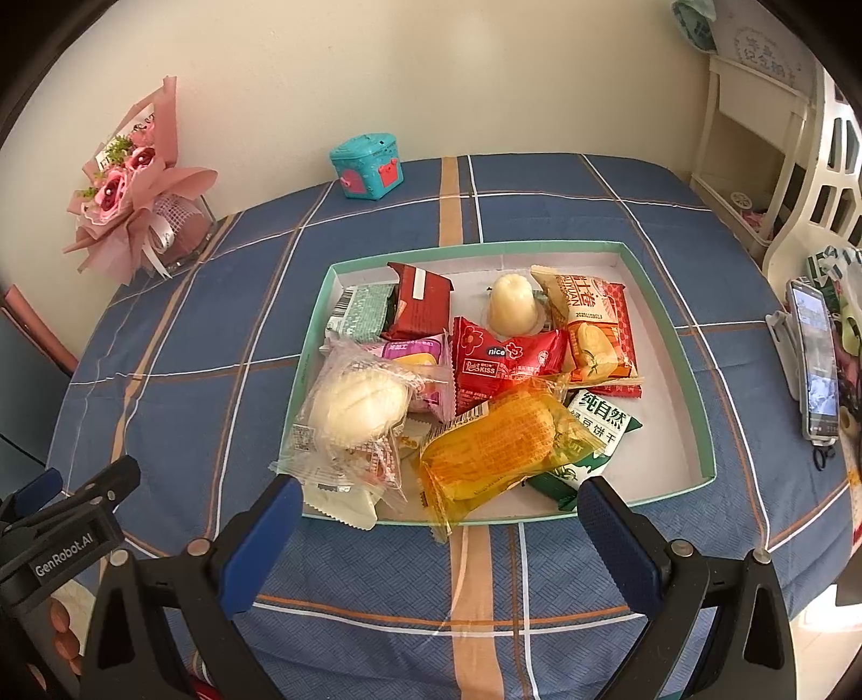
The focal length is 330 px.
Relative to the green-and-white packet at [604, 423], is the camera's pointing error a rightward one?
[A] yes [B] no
[B]

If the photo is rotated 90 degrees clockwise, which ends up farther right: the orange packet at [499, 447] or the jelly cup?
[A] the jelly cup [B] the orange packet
[A]

